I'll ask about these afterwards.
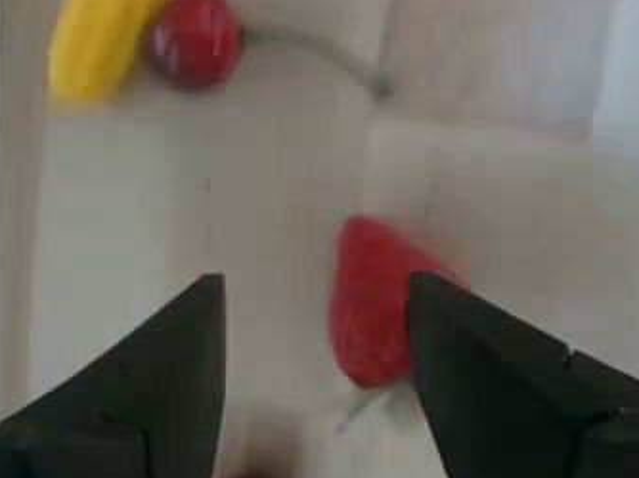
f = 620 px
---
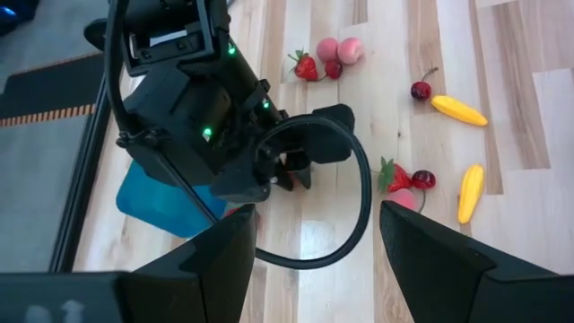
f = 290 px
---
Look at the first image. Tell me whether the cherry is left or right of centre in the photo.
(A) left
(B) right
(A)
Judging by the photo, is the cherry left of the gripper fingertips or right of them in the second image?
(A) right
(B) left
(A)
